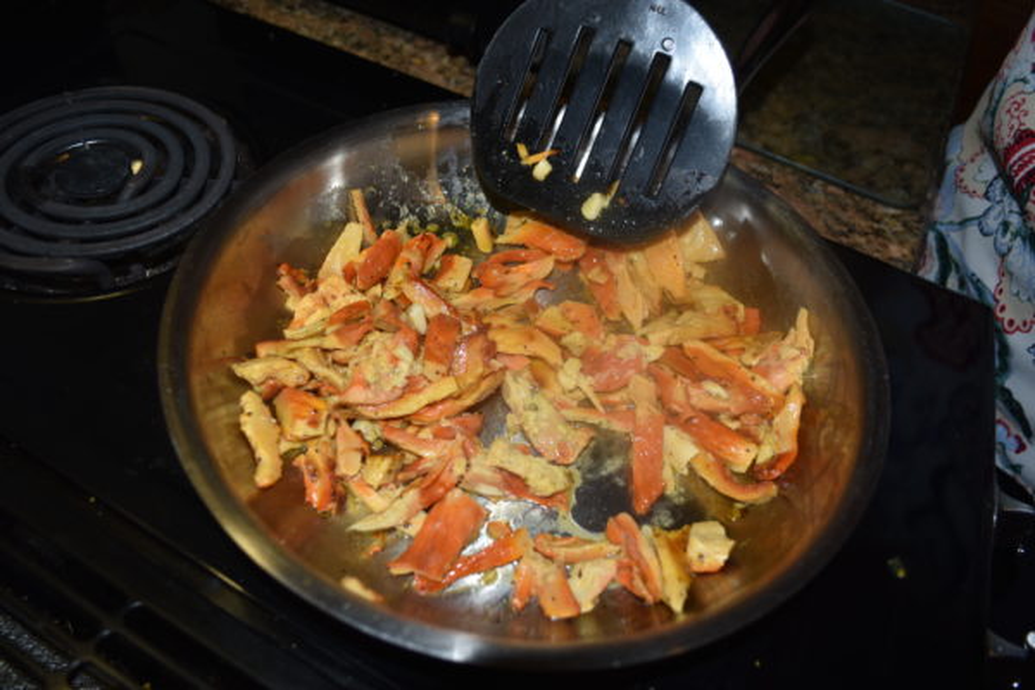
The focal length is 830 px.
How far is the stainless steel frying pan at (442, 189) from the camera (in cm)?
34.1
